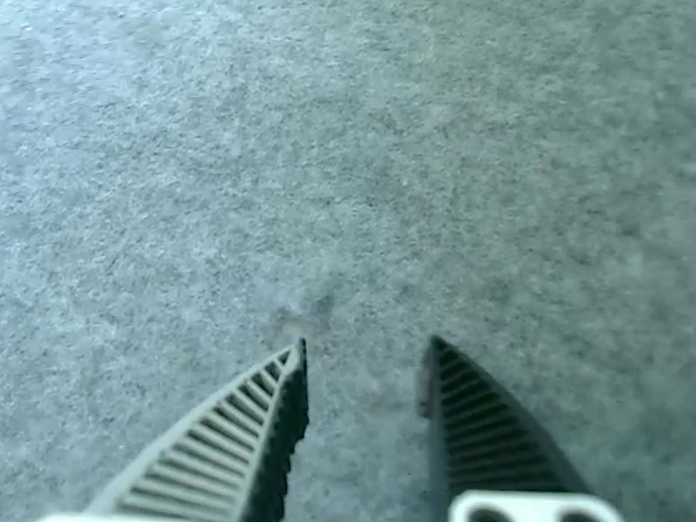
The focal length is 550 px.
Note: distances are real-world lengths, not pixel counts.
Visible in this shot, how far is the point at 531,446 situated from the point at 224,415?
0.180ft

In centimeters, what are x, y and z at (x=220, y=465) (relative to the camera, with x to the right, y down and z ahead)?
(-2.1, 3.3, 8.9)

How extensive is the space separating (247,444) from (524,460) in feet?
0.152

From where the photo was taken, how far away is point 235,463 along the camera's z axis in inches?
3.54

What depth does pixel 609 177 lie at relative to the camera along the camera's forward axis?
17.0 cm

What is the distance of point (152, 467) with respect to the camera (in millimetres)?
88

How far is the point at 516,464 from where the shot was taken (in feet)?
0.291

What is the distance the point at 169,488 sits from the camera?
8.4cm

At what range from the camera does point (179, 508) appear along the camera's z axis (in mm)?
81

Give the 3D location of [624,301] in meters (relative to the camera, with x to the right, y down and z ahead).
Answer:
(0.079, 0.012, 0.155)

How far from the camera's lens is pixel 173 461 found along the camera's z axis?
0.089 meters

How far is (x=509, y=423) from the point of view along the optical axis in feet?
0.324

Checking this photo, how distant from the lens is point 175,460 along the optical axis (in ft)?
0.294

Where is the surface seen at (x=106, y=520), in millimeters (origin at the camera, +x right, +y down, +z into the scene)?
(-32, 35, 74)
